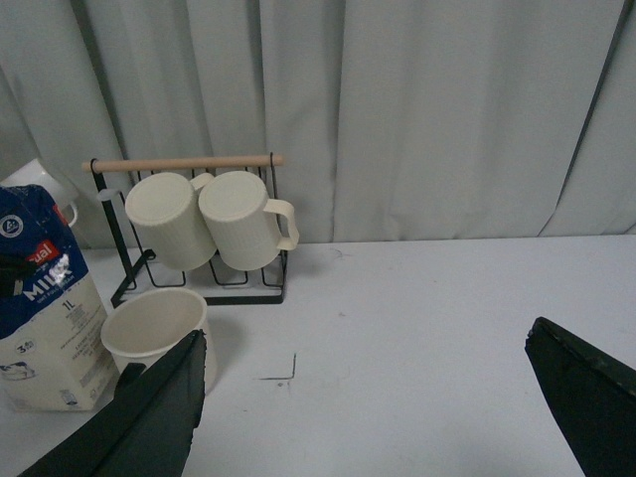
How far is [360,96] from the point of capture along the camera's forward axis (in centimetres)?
48.6

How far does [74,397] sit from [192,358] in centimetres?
35.8

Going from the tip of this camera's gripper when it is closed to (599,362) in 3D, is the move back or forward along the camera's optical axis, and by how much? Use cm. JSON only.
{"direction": "back", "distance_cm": 2.4}

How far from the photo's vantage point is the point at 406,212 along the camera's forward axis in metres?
0.603

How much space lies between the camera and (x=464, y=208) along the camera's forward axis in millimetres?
600

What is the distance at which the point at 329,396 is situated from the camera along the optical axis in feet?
1.283

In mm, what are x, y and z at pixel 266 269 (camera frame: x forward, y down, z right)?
(565, 38, -73)

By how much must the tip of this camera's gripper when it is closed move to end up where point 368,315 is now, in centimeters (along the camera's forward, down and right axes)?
(39.3, 6.7, 5.4)

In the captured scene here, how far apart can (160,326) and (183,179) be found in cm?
16.1

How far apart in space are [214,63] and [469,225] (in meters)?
0.436

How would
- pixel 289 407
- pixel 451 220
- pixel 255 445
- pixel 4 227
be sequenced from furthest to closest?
1. pixel 451 220
2. pixel 289 407
3. pixel 255 445
4. pixel 4 227

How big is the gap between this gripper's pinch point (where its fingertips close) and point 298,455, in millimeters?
290

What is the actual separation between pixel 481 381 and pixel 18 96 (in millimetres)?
635

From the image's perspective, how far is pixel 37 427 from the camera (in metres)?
0.369

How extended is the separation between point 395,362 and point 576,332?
22.4cm

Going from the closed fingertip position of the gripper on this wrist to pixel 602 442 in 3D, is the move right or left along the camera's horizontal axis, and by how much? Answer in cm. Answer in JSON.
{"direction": "right", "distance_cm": 4.6}

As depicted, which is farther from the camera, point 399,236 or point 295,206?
point 399,236

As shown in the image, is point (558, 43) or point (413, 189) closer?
point (558, 43)

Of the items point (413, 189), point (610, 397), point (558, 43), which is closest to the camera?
point (610, 397)

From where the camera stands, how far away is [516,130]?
0.521 metres

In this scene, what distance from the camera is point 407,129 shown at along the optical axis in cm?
52.0

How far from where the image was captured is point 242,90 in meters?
0.483

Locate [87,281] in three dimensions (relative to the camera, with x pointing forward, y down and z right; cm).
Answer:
(34.4, 3.4, -20.2)

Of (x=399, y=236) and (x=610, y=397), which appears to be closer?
(x=610, y=397)

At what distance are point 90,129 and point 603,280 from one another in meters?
0.723

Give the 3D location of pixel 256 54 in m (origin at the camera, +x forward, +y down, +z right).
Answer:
(0.463, -0.222, -0.072)

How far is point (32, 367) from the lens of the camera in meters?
0.328
